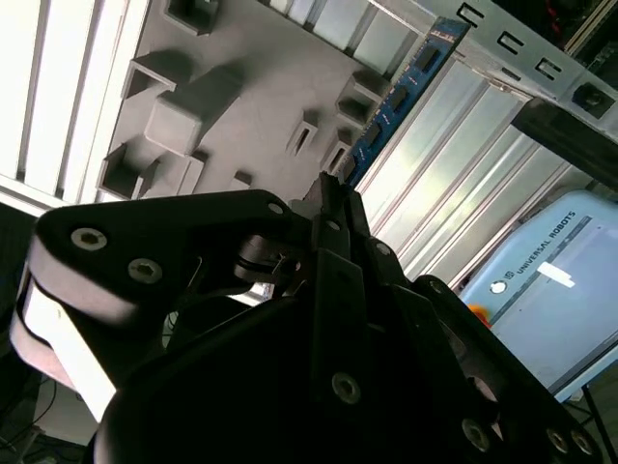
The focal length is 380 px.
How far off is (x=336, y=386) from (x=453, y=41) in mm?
126

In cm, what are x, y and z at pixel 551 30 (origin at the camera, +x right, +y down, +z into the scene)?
(11.5, -9.4, 17.8)

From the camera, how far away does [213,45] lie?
31.8cm

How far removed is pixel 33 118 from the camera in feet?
1.186

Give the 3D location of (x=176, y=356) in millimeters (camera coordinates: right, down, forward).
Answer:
(-22, 21, 65)

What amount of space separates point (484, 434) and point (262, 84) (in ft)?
1.051

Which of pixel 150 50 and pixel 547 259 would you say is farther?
pixel 547 259

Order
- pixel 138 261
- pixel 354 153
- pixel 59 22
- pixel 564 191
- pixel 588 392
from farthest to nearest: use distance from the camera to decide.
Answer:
pixel 588 392 → pixel 564 191 → pixel 59 22 → pixel 354 153 → pixel 138 261

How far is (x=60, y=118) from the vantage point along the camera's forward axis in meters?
0.360

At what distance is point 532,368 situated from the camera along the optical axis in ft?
1.581

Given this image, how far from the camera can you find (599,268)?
0.395 metres

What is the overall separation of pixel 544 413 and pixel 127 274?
0.313ft

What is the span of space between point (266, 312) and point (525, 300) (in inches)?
16.69

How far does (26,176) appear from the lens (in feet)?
1.299

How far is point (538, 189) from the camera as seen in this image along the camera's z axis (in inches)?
15.05

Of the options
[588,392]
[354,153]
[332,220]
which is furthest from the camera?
[588,392]

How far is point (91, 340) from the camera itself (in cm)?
6.8

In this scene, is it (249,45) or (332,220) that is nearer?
(332,220)

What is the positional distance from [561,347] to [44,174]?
0.621 metres

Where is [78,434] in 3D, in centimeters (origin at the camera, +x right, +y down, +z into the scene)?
(-110.0, 98.2, 181.5)

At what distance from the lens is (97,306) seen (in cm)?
6.9

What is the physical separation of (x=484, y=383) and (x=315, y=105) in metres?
0.288

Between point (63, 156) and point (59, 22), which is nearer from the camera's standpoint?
point (59, 22)
